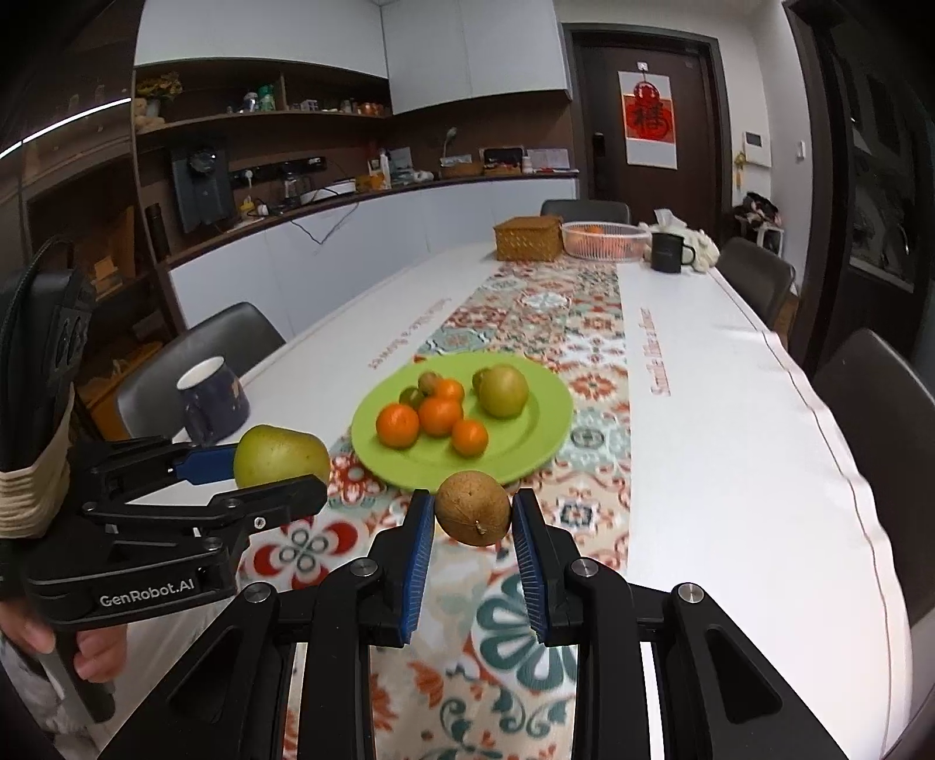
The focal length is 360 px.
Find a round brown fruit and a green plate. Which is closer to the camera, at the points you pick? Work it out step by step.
Round brown fruit: pixel (472, 505), depth ≈ 11.1 cm
Green plate: pixel (524, 442), depth ≈ 31.3 cm
Depths: 11.1 < 31.3
Closer: round brown fruit
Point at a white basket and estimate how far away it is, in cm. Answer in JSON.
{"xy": [599, 241], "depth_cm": 82.1}
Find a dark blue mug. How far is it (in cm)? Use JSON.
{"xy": [212, 391], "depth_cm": 35.4}
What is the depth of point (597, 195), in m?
1.943
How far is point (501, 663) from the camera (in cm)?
17.2
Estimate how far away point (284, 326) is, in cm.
114.7
